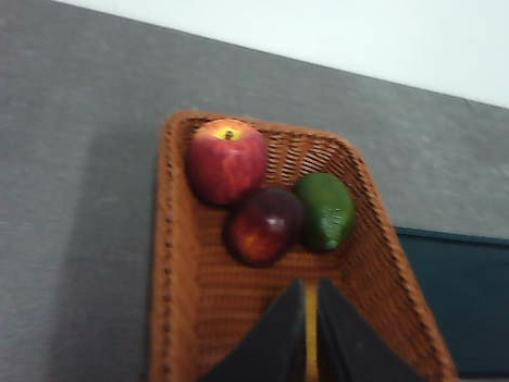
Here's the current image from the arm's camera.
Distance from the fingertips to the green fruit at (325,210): 29.5 centimeters.
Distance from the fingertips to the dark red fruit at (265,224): 25.5 centimeters.
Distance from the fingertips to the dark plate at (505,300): 43.0 centimeters.
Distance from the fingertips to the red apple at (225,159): 29.3 centimeters.
